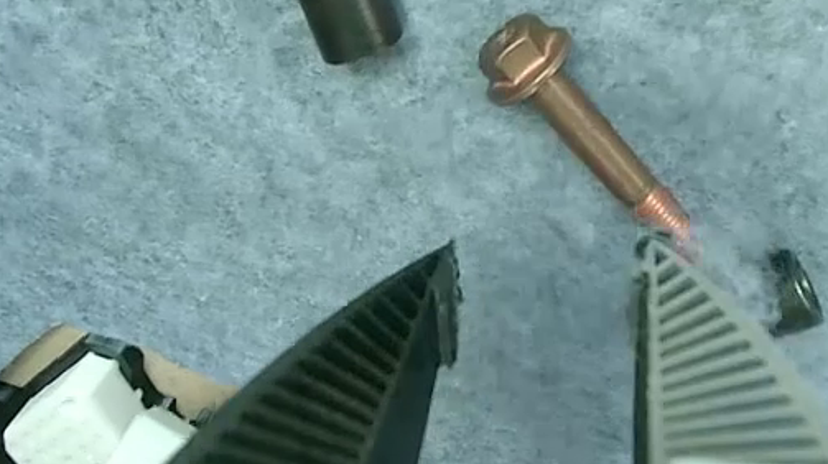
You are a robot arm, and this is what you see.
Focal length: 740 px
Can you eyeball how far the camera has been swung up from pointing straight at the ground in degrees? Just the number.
39
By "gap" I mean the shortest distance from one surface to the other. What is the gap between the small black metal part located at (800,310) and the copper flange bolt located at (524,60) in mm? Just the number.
21
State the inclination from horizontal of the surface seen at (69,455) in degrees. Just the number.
3
